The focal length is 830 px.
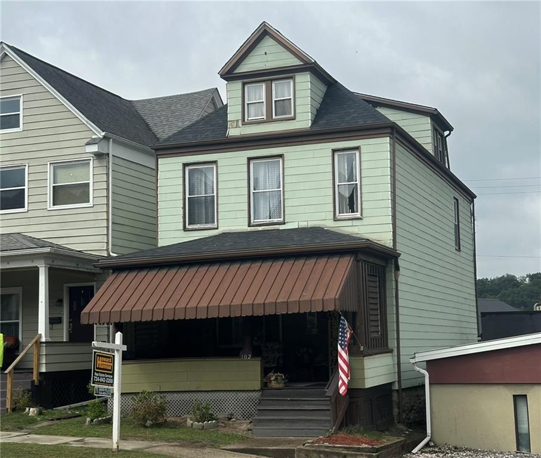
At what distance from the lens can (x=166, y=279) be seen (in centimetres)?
1930

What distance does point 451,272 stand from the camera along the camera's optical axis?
26.5m

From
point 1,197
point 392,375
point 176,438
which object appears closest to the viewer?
point 176,438

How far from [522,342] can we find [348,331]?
13.6ft

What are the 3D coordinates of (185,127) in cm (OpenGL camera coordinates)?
(-231, 276, -2270)

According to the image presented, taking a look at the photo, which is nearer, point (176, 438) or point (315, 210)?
point (176, 438)

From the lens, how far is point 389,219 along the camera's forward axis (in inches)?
789

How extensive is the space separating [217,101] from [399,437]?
16.0 metres

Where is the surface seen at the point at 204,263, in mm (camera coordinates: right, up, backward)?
(-1542, -813, -19375)

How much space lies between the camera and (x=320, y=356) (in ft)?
67.6

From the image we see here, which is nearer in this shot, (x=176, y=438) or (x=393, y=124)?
(x=176, y=438)

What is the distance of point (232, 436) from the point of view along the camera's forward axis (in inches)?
665

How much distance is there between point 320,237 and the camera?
62.7ft

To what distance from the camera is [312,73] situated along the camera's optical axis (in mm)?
21484

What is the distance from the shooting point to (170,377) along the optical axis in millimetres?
19500

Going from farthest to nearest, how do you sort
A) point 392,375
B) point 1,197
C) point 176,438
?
point 1,197, point 392,375, point 176,438

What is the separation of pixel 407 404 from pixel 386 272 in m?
3.54

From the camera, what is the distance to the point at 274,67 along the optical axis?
21.5 metres

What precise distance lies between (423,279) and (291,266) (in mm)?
5942

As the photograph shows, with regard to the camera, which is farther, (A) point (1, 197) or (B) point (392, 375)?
(A) point (1, 197)

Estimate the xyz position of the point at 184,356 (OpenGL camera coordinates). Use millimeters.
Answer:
(-2229, -3305, -21594)

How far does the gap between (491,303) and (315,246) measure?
125 feet

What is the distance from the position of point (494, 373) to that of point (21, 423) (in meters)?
10.7
